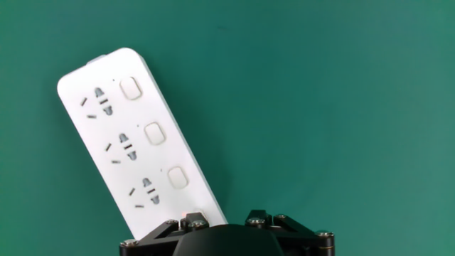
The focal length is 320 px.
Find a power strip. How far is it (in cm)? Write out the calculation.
Position in the image: (109, 93)
Edge pixels: (99, 172), (180, 130)
Apparent span = √((180 − 99)² + (172 − 130)²) = 91 px
True span ≈ 7.6 cm
Depth = focal length × true span / apparent span = 320 × 7.6 / 91 = 26.7 cm
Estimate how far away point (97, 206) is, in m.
0.298
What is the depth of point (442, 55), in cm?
31.1
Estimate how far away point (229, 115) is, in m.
0.301
